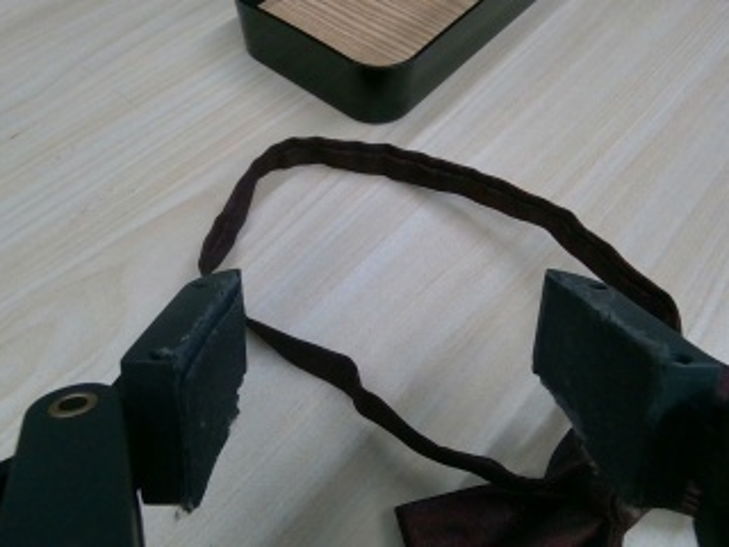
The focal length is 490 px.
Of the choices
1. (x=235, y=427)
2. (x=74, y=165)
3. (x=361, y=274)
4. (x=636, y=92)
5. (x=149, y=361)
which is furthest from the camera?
(x=636, y=92)

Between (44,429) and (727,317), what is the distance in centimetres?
20.6

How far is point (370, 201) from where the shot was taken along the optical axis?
0.650 ft

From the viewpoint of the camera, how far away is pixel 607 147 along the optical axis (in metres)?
0.217

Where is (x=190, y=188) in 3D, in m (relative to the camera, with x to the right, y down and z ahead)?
(-0.071, -0.035, 0.199)

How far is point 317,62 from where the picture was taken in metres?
0.209

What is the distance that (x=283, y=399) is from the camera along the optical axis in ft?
0.519

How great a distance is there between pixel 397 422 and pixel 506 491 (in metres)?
0.037

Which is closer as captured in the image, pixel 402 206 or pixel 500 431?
pixel 500 431

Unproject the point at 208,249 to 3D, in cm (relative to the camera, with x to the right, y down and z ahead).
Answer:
(-5.8, -0.9, 18.2)

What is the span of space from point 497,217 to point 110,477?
170 mm

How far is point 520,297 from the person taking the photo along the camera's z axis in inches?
7.06

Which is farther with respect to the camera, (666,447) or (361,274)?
(361,274)

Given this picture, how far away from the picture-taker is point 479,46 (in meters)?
0.242

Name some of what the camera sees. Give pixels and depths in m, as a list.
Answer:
- dark strap (413, 174): 0.203 m

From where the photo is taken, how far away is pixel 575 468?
0.435ft

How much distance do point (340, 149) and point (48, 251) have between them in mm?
121

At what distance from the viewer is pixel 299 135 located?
0.214m
